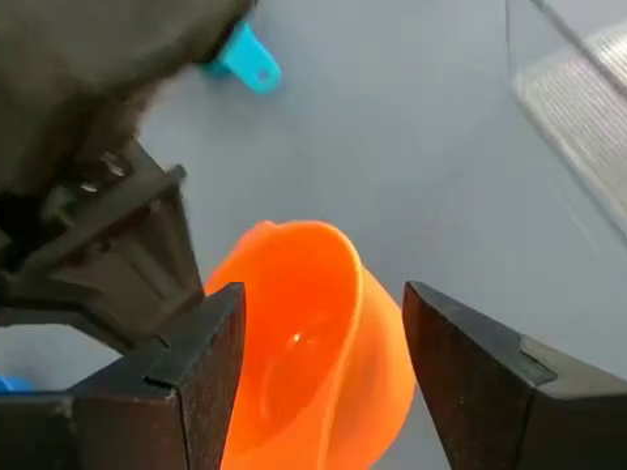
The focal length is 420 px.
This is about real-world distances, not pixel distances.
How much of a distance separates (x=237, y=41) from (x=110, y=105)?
277 millimetres

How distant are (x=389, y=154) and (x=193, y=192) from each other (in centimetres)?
15.5

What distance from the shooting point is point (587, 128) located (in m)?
0.262

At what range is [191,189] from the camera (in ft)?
1.117

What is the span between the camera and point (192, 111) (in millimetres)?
377

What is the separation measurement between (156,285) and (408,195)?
0.189 meters

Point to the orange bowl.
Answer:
(310, 320)

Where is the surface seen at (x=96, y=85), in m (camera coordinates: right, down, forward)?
(-0.044, -0.030, 0.085)

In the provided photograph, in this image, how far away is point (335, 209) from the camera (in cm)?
29.3

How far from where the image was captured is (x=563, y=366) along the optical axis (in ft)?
0.222

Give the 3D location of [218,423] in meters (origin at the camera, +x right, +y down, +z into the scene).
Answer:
(-0.018, 0.035, 0.079)

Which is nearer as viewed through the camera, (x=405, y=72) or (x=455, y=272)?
(x=455, y=272)

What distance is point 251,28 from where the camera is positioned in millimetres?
396

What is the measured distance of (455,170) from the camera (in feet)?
0.913

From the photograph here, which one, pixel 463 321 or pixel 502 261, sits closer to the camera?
pixel 463 321

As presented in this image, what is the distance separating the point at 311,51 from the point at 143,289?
0.291 m

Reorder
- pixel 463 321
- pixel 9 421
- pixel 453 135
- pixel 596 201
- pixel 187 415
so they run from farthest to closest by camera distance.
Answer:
pixel 453 135
pixel 596 201
pixel 463 321
pixel 187 415
pixel 9 421

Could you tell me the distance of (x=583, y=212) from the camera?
0.803 ft
